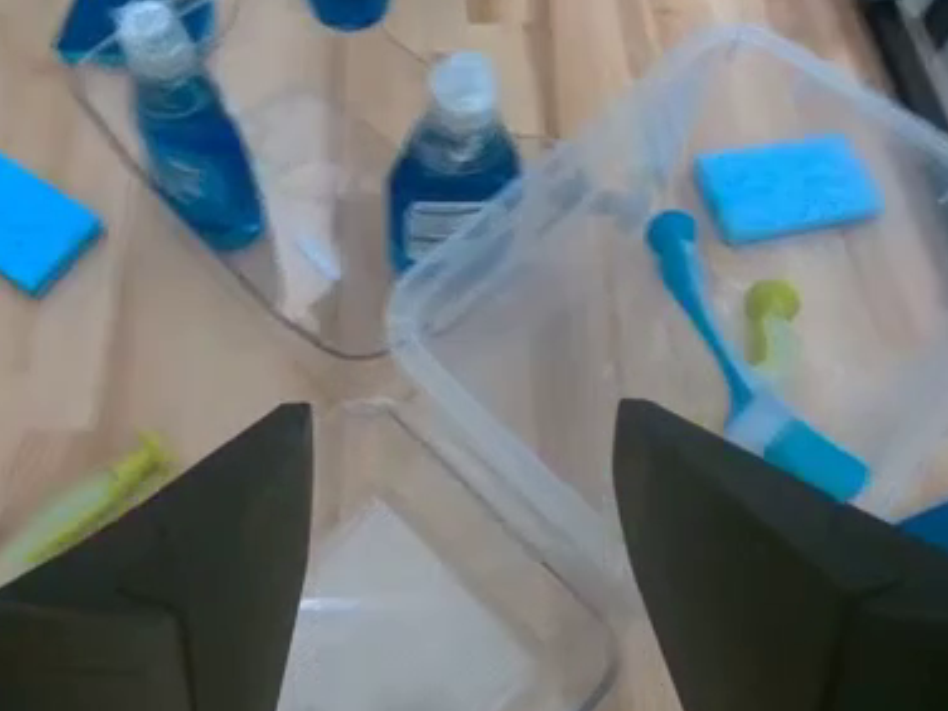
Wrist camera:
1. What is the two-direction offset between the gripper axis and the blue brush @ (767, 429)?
right by 124 millimetres, down by 92 millimetres
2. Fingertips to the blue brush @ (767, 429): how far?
around 224 millimetres
